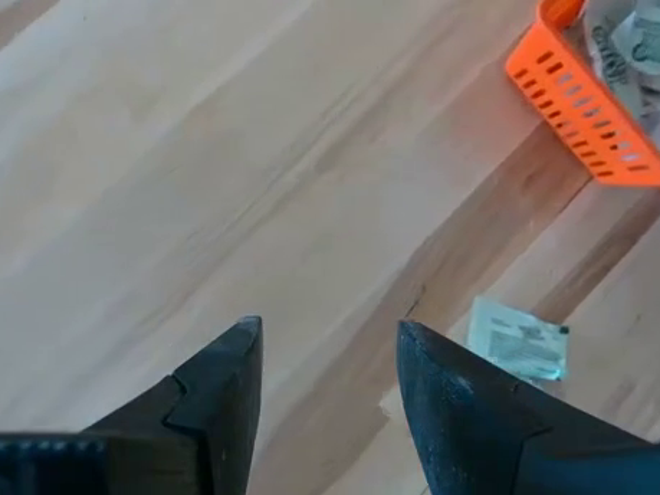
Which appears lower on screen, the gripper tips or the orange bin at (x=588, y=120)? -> The gripper tips are lower in the image.
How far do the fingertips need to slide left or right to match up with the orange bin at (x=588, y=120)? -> Laterally, the orange bin lies away from the gripper tips by 0.133 meters to the right.
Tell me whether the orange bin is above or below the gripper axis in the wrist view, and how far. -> The vertical component of the orange bin's offset from the gripper axis, in the wrist image, is 0.044 meters up.
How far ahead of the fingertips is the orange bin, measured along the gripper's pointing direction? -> Along the gripper's pointing direction, the orange bin lies ahead of the fingertips by 0.140 meters.
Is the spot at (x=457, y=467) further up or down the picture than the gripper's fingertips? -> The spot at (x=457, y=467) is further down in the picture.
